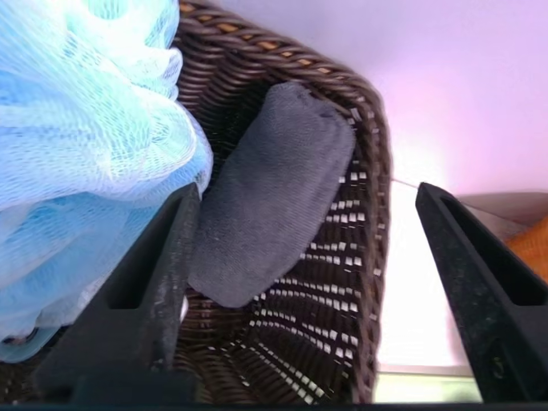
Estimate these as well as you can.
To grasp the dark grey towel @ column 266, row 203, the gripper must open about 6.3 cm.
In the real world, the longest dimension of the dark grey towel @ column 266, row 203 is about 12.7 cm.
